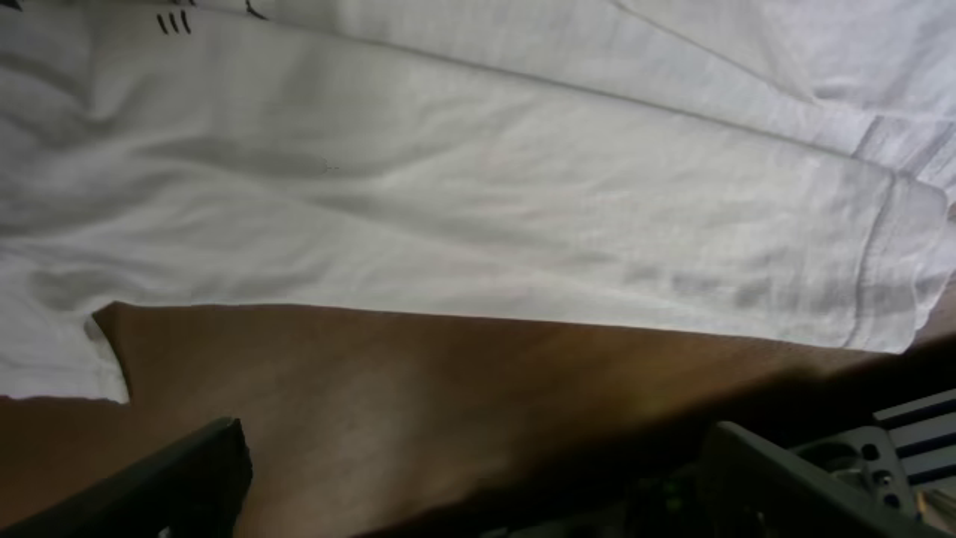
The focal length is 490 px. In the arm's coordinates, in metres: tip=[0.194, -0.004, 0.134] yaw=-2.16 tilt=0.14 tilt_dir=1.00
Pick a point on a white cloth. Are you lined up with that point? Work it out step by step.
White cloth: pixel (254, 162)
Spot straight below the gripper: (518, 213)
Error right in the image ≈ -0.127 m
Error up in the image ≈ 0.020 m
Image right, in the arm's axes = (cos(yaw), sin(yaw)) = (cos(-2.16), sin(-2.16)) = (-0.556, -0.831)
Image up, in the arm's axes = (-sin(yaw), cos(yaw)) = (0.831, -0.556)
Move = error right × image right + error up × image up = -0.127 × (-0.556, -0.831) + 0.020 × (0.831, -0.556) = (0.087, 0.094) m
New position = tip + move = (0.194, -0.004) + (0.087, 0.094) = (0.281, 0.090) m
Distance to move = √(0.087² + 0.094²) = 0.128 m
Lined up (within 0.02 m)? 0.128 ≥ 0.02, so no
